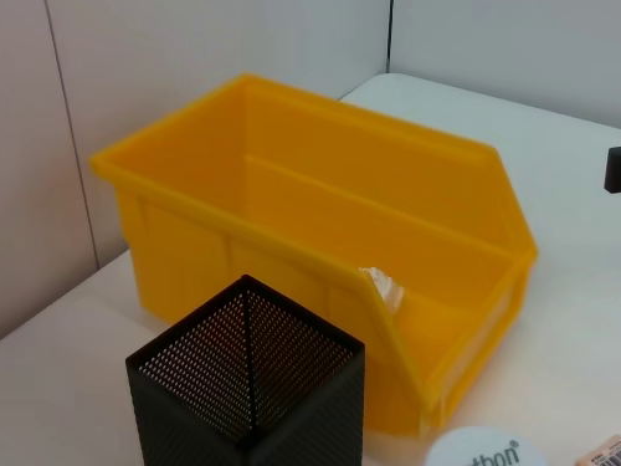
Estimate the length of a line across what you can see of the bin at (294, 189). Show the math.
Actual span ~ 24.4 cm
Opposite edges: (137, 133), (507, 328)
Apparent span = sqrt((507 - 137)**2 + (328 - 133)**2) = 418 px
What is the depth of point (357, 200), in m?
0.495
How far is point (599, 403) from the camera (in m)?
0.429
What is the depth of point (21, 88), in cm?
44.4
